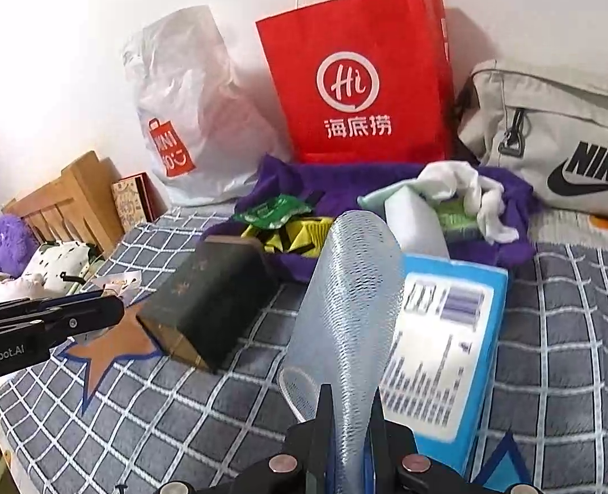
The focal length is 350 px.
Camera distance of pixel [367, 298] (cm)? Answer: 11.1 cm from the camera.
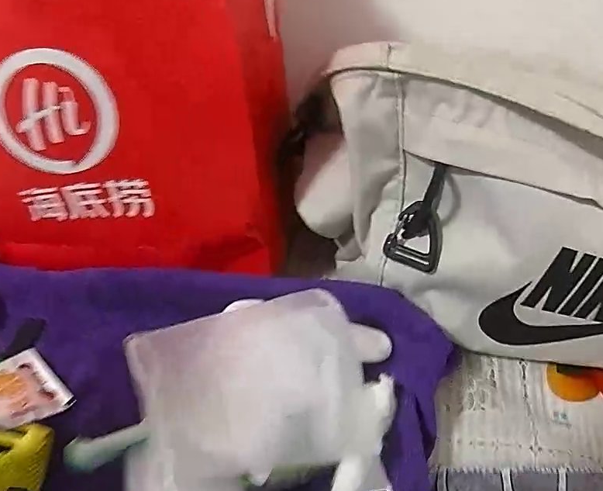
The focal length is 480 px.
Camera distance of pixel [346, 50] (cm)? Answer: 25.4 cm from the camera.
